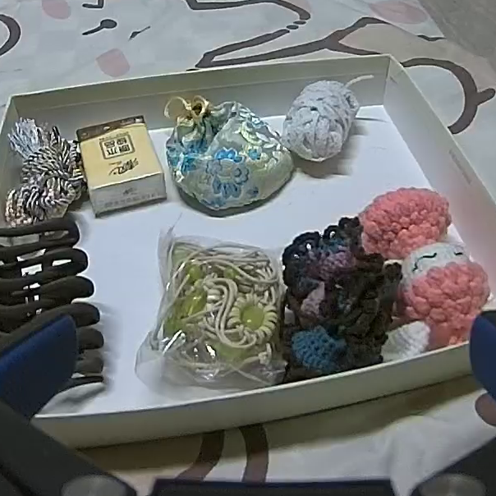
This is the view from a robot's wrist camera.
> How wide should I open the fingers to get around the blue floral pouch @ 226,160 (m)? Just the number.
0.089
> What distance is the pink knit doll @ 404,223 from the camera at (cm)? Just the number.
37.0
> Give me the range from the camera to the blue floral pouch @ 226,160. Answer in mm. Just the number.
418
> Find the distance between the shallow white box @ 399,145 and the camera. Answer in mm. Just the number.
491
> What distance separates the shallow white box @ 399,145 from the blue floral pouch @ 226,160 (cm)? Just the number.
15.3
